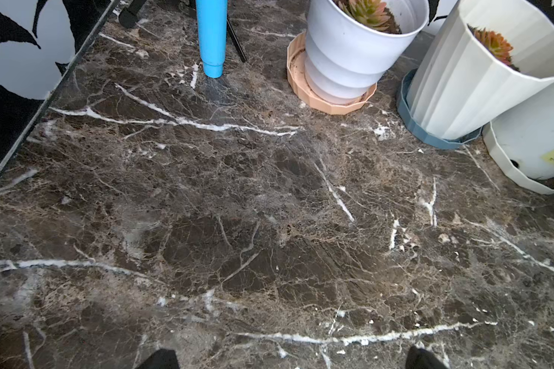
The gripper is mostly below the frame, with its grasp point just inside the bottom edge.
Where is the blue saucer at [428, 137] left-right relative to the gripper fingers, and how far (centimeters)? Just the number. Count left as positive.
-19.6
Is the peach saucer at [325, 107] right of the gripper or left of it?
right
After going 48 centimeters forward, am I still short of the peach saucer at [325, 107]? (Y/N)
N.
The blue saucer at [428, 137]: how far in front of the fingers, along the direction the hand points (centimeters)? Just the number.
30.9
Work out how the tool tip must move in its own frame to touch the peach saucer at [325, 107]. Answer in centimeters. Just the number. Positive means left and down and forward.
[-4.7, -5.9, 30.5]
